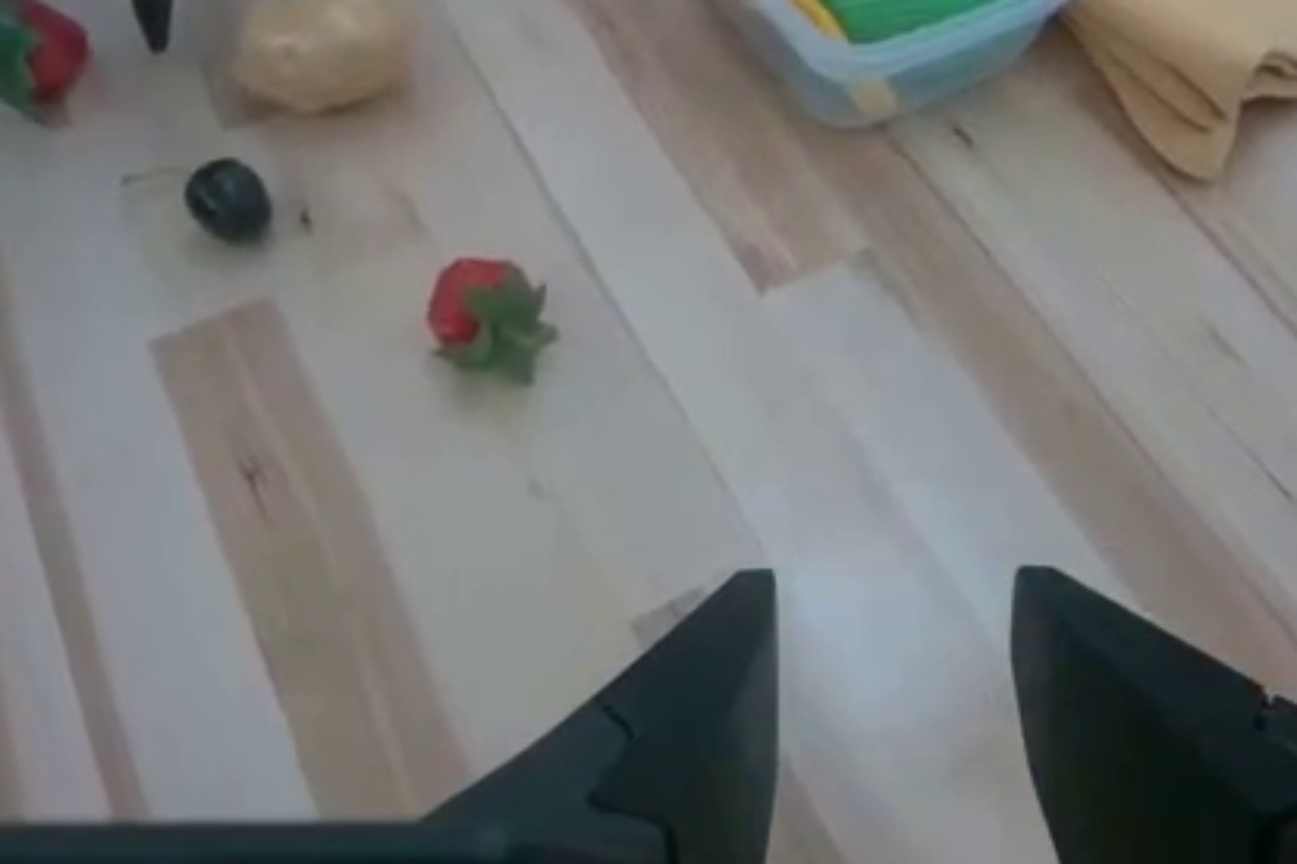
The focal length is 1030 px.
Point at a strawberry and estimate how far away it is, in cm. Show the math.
Position in the image: (488, 303)
Edges: (432, 303), (554, 331)
Apparent span = √((554 - 432)² + (331 - 303)²) = 125 px
Physical span ≈ 3.7 cm
Distance from the camera = focal length × physical span / apparent span = 1030 × 3.7 / 125 = 30.5 cm
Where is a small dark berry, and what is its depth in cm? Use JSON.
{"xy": [227, 202], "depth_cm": 32.0}
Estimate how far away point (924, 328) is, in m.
0.342
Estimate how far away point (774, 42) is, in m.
0.370
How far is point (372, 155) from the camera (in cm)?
35.6
